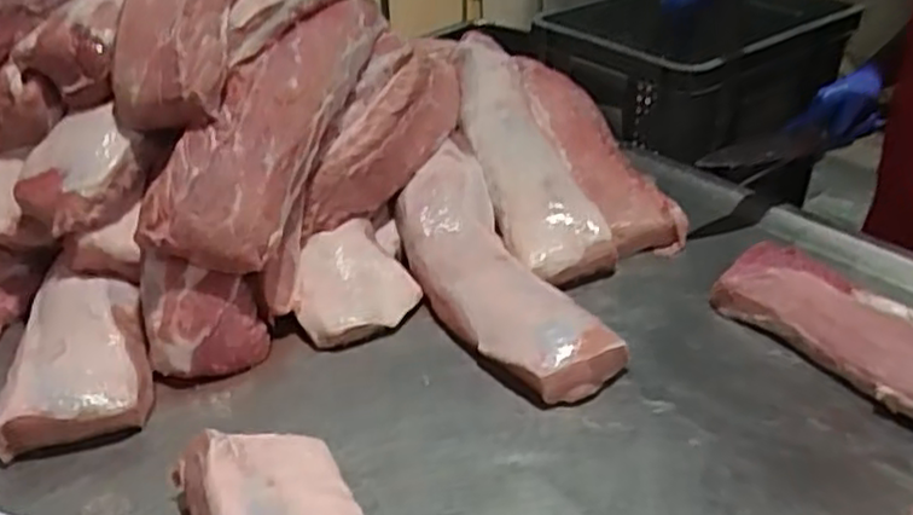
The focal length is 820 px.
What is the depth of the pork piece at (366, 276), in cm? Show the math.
Edge pixels: (312, 235), (382, 330)
Real size ≈ 14.1 cm
Size in pixels = √((382 - 312)² + (330 - 235)²) = 118 px
Distance = focal length × real size / size in pixels = 820 × 14.1 / 118 = 98.0 cm
